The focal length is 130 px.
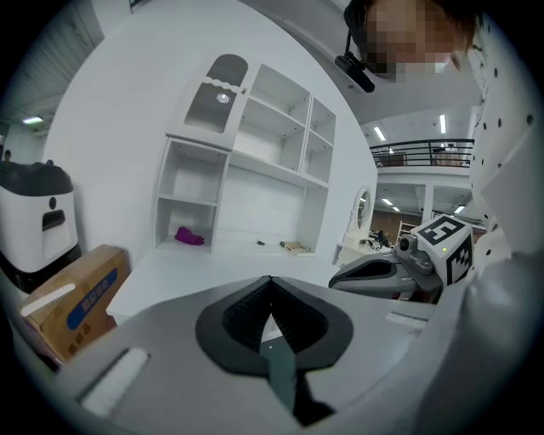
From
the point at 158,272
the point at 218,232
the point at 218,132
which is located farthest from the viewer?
the point at 218,232

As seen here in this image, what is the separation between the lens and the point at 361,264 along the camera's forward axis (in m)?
0.143

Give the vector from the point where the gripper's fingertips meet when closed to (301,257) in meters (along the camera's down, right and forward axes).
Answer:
(0.228, 0.193, 0.701)

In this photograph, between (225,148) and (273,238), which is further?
(273,238)

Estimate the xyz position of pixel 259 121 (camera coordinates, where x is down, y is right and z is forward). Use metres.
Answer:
(-0.611, -0.072, 0.718)

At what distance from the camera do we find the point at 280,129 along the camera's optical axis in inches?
30.74

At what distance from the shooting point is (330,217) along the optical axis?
1313 mm

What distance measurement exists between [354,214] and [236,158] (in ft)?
5.329

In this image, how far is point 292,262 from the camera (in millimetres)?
704

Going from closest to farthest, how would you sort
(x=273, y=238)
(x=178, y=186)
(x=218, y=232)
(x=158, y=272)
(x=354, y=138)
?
1. (x=158, y=272)
2. (x=178, y=186)
3. (x=218, y=232)
4. (x=273, y=238)
5. (x=354, y=138)

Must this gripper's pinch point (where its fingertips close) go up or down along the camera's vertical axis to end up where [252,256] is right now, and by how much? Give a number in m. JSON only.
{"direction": "down", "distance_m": 0.170}

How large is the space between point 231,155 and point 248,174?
24.9 centimetres

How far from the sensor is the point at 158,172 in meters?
0.408

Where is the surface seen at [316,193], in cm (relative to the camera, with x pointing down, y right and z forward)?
(-17.4, 35.9, 96.8)

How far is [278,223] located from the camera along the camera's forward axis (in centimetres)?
100.5

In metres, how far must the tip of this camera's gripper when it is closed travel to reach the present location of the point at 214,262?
0.502

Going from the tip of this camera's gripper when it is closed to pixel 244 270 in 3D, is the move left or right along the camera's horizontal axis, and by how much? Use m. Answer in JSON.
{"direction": "left", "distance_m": 0.121}

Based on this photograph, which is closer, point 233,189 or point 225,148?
point 225,148

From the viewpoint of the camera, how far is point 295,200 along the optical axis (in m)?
1.048

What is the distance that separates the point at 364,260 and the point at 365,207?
2.344 m

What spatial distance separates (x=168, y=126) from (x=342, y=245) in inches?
72.42

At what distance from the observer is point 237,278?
17.83 inches

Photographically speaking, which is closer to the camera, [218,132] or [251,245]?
[218,132]

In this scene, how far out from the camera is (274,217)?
3.207ft

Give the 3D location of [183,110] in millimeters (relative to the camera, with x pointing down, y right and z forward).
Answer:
(-449, -373, 388)

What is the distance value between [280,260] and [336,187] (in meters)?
1.045

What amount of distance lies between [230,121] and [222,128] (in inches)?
2.23
